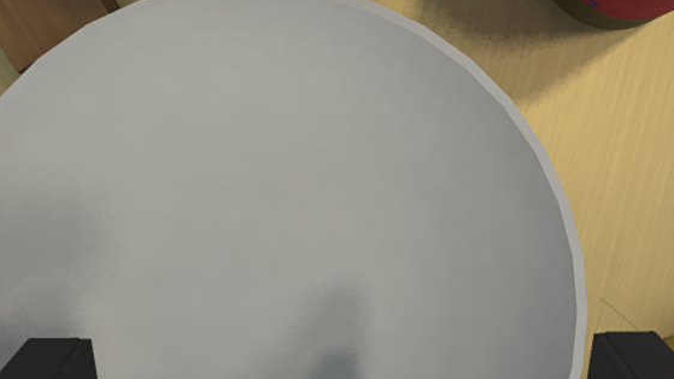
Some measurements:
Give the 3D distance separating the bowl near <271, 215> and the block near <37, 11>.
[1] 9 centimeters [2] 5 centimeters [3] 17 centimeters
1
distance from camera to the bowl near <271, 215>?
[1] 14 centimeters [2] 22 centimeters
2
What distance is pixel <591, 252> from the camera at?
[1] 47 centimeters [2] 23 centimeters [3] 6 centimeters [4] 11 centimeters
2
